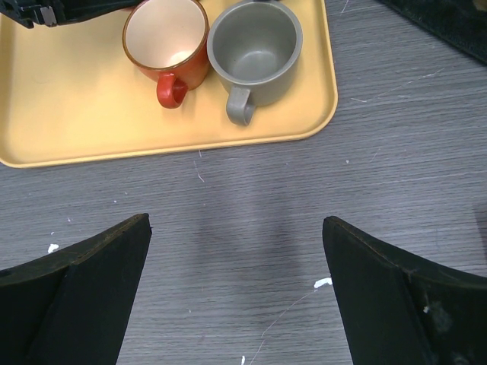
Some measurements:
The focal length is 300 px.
Sorting detections by x descending, would the orange cup at column 164, row 37 come before or after an object sitting exactly at the image centre?
[A] before [B] after
[B] after

Suppose the orange cup at column 164, row 37 is centered in the frame; which way should the camera turn to center the grey cup at column 254, row 45 instead, left or right?
[A] right [B] left
[A] right

